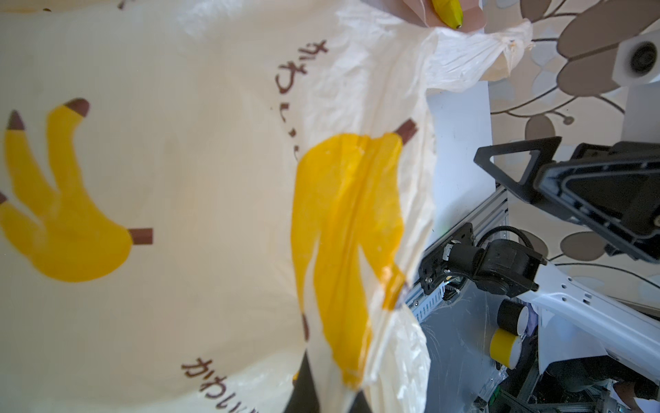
- Of the surface at [487, 338] and the surface at [565, 125], which has the smaller depth? Use a full sentence.
- Looking at the surface at [487, 338] and the surface at [565, 125], what sits nearer the lens is the surface at [565, 125].
- What depth would a depth sensor at the camera report for the surface at [354, 361]? Use a full sentence.
- The scene depth at the surface at [354, 361] is 65mm.
- how far away is the surface at [564, 102] from the camera in this shot
Use a full sentence.
- From the lens, the surface at [564, 102] is about 507mm away.
- Give me the range from the camera to the surface at [445, 365]. Use a full sentence.
- Measured from the camera, the surface at [445, 365] is 544mm away.
- Compute the depth of the surface at [562, 304] in camera coordinates. Use a full sentence.
- Measured from the camera, the surface at [562, 304] is 346mm away.
- distance the surface at [445, 365] and the surface at [582, 210]
Use a full sentence.
- The straight-line distance between the surface at [445, 365] and the surface at [582, 210] is 532mm.
- how far is the surface at [565, 125] from the surface at [487, 338] in real life
Use a full sentence.
- From the surface at [487, 338] to the surface at [565, 125] it is 551mm.
- Tell me the distance between the surface at [564, 102] and the surface at [354, 361]. Use a full sentence.
- A string stretched from the surface at [564, 102] to the surface at [354, 361] would measure 724mm.
